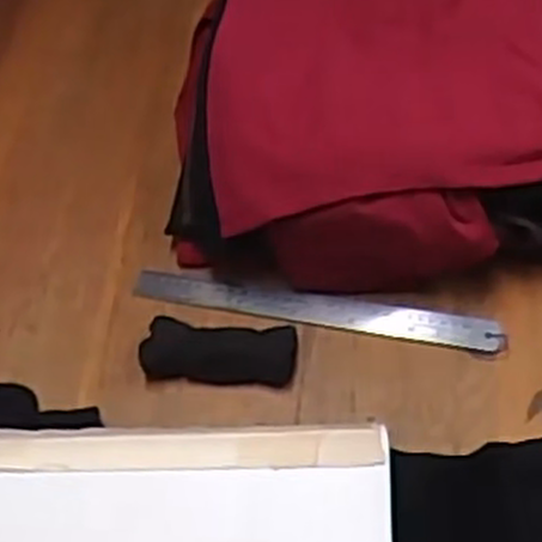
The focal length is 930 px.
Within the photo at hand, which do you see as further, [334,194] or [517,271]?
[517,271]

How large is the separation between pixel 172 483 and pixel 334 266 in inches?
10.47

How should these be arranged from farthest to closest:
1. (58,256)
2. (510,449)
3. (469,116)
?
1. (58,256)
2. (469,116)
3. (510,449)

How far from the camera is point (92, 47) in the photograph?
1042mm

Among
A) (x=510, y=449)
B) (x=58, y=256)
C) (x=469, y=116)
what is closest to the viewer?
(x=510, y=449)

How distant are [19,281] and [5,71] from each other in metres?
0.281

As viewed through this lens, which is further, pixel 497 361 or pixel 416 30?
pixel 416 30

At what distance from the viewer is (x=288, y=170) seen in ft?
2.509

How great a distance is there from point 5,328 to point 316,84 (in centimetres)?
34.3

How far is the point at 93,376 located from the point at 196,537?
0.917 ft

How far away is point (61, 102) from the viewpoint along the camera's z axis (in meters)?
1.005

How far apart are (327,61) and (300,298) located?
214 mm

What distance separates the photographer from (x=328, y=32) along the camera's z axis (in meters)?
0.845

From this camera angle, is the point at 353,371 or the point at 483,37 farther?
the point at 483,37

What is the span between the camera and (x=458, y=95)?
0.819 meters

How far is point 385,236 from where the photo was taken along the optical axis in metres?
0.749

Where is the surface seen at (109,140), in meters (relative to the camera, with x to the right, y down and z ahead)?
(-0.165, -0.135, 0.971)

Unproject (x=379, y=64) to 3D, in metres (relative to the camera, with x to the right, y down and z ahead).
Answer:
(0.099, -0.190, 0.836)

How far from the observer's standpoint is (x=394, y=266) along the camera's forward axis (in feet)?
2.539

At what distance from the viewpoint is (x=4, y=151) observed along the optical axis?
38.39 inches

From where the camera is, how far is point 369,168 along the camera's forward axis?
28.97 inches

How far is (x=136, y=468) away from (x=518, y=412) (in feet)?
1.067

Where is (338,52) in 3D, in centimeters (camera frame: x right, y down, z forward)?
(6.1, -20.1, 83.9)
